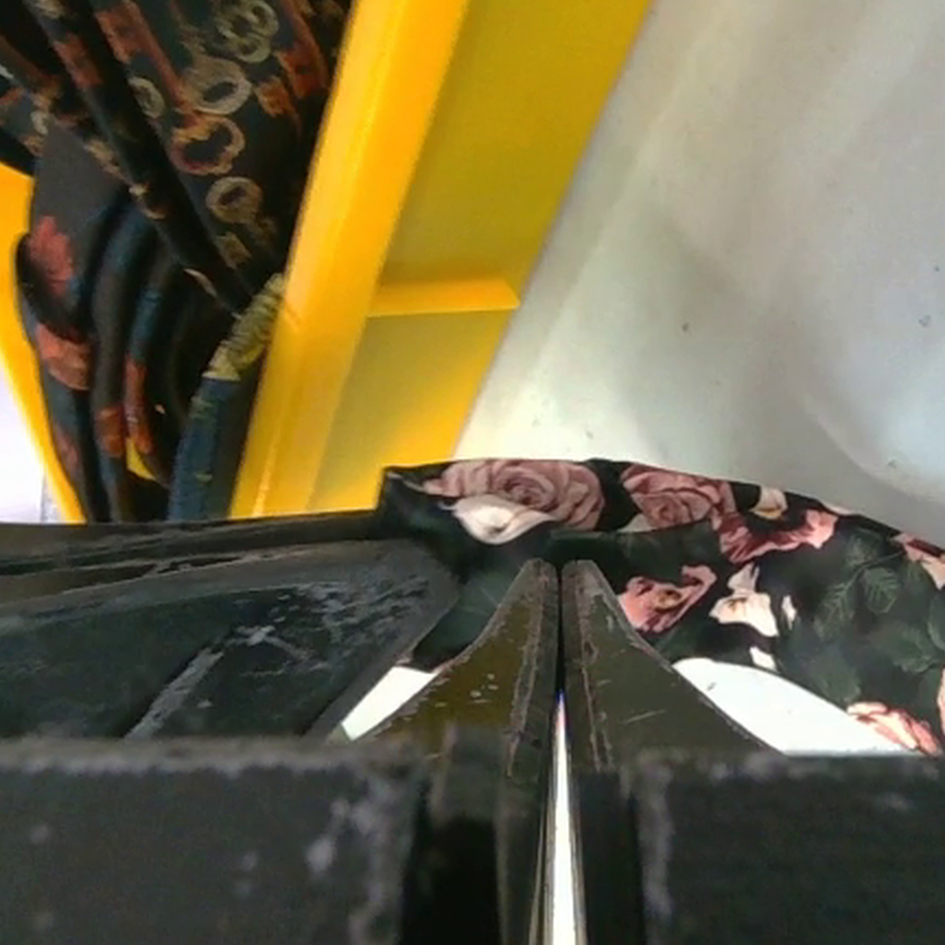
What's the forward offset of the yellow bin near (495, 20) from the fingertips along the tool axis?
Approx. 2.7 inches.
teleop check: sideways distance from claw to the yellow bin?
That's 0.4 inches left.
